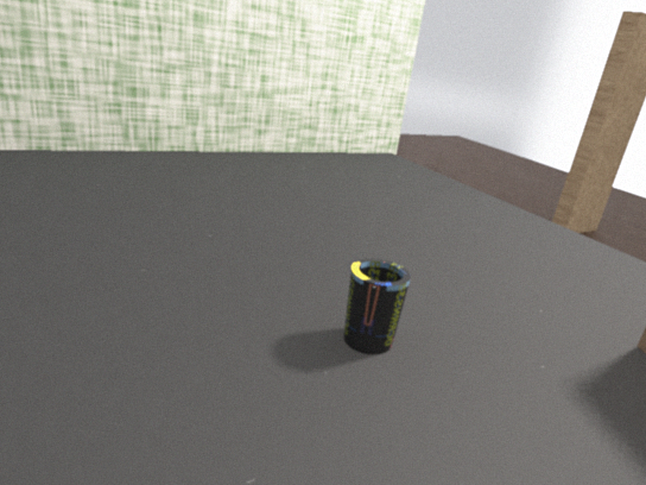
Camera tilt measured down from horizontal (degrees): 23
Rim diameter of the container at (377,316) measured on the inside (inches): 1
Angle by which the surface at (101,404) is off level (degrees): 0
